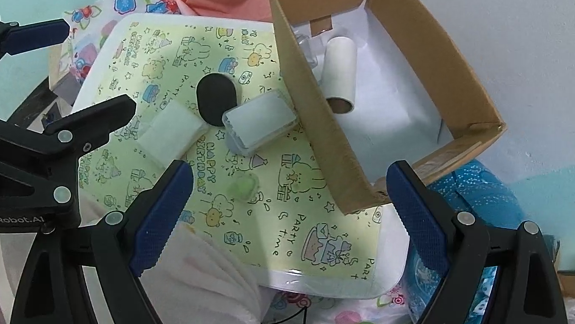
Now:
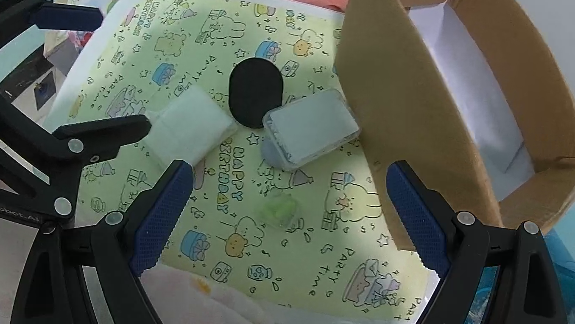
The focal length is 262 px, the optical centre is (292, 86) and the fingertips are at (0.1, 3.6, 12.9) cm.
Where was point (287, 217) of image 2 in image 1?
[249, 191]
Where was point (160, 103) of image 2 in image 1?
[150, 116]
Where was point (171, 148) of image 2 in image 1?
[161, 149]
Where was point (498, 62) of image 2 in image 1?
[410, 50]
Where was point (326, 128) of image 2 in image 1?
[270, 120]
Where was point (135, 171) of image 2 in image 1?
[136, 170]
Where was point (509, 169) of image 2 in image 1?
[439, 139]
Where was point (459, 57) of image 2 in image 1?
[386, 48]
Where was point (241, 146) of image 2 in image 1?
[211, 141]
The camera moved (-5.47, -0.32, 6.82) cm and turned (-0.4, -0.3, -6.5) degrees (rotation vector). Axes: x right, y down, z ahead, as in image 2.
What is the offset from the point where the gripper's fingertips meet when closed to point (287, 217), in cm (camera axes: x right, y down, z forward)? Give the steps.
Same point in image 1: (249, 191)
Lens distortion: too large to triangulate
Depth by eye ≈ 20.5 cm
Right of the camera ≈ -0.4 cm
Down from the camera ≈ 11.2 cm
Offset = (right, down, depth) - fingertips = (-0.4, 11.2, 20.5) - (0.1, 3.6, 12.9) = (-0.5, 7.6, 7.6) cm
Between the fingers? no
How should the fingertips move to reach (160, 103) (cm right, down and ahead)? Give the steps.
Same point in image 1: (150, 116)
Lens distortion: too large to triangulate
Depth by eye ≈ 22.2 cm
Right of the camera ≈ -12.2 cm
Down from the camera ≈ 1.6 cm
Offset = (right, down, depth) - fingertips = (-12.2, 1.6, 22.2) - (0.1, 3.6, 12.9) = (-12.3, -2.0, 9.3) cm
Between the fingers? no
